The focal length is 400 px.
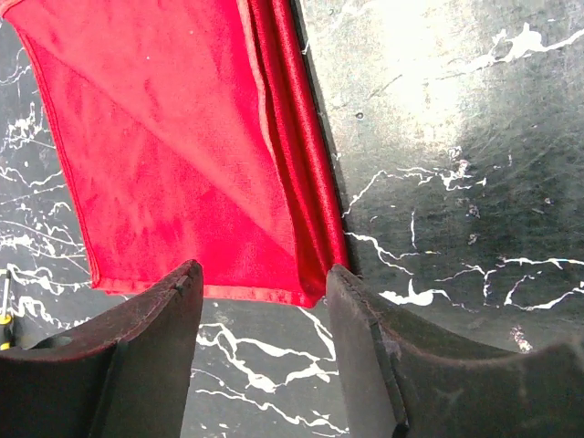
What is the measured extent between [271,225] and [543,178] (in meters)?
0.121

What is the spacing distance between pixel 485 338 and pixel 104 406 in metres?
0.161

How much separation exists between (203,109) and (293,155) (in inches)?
2.61

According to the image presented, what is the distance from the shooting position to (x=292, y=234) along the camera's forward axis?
19.7 cm

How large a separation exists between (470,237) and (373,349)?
103 millimetres

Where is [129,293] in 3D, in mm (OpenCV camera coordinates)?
(-129, 59, 303)

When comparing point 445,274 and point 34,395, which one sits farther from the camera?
point 445,274

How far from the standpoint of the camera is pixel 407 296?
0.188 meters

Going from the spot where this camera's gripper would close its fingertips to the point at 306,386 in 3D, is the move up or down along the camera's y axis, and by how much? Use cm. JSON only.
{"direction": "down", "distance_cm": 8.1}

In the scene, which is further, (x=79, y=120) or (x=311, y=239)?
(x=79, y=120)

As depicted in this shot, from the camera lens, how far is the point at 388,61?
0.552ft

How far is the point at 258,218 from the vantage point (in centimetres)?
21.3

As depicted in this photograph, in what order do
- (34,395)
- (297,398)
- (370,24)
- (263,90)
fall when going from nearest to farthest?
1. (34,395)
2. (370,24)
3. (263,90)
4. (297,398)

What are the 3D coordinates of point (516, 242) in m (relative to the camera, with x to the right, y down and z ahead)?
(0.088, 0.009, 0.159)

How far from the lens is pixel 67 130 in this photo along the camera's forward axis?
301 mm

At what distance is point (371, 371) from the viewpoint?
86 millimetres

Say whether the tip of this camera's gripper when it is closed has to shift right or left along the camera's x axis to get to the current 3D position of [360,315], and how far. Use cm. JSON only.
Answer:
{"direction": "right", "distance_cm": 2.8}

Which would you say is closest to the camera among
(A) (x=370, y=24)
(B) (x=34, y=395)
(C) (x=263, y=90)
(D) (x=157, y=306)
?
(B) (x=34, y=395)

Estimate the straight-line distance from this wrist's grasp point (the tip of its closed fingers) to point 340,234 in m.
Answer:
0.059

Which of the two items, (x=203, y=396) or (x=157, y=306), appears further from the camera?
(x=203, y=396)

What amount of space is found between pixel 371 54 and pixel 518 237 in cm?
9.6

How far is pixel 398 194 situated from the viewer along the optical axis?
0.179 m

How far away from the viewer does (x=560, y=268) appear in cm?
15.3

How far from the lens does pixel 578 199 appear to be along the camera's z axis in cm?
14.6

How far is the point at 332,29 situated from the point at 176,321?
142mm

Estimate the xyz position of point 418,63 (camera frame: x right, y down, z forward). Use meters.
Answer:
(0.051, -0.063, 0.162)

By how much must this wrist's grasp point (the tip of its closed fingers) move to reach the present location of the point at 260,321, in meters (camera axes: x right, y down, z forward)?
(-0.008, 0.044, 0.092)
